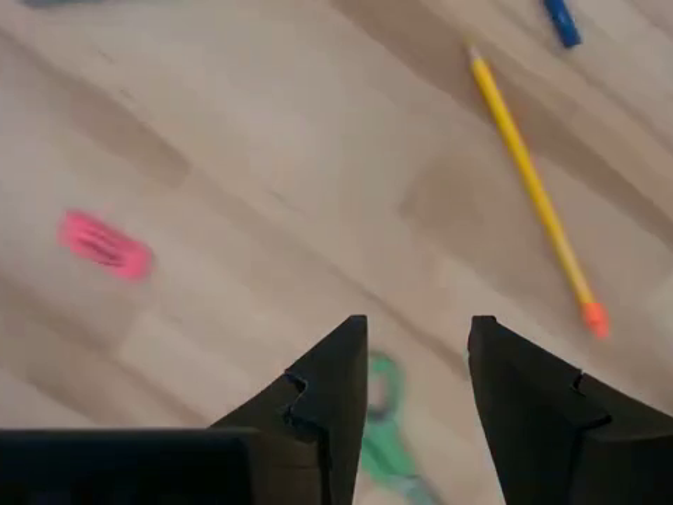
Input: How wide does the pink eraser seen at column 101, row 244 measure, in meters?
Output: It's about 0.022 m across.
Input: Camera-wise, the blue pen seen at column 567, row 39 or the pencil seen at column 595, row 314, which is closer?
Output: The blue pen is closer to the camera.
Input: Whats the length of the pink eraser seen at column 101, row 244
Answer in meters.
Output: 0.054 m or so.
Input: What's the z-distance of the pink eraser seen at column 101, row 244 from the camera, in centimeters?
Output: Approximately 25.9 cm.
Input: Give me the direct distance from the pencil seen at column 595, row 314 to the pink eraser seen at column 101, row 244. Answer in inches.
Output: Approximately 11.4 in.
